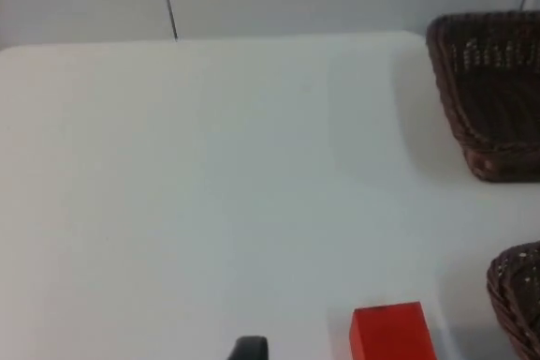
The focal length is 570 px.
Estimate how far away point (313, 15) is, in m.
0.651
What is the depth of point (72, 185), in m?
0.540
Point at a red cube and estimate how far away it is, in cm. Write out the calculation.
Location: (391, 348)
Edges: (352, 354), (432, 344)
Apparent span = √((432 - 352)² + (354 - 344)²) = 81 px
True span ≈ 5.9 cm
Depth = focal length × true span / apparent span = 570 × 5.9 / 81 = 41.5 cm
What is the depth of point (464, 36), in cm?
58.0
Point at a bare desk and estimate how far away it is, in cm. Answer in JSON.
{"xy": [188, 188], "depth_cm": 53.6}
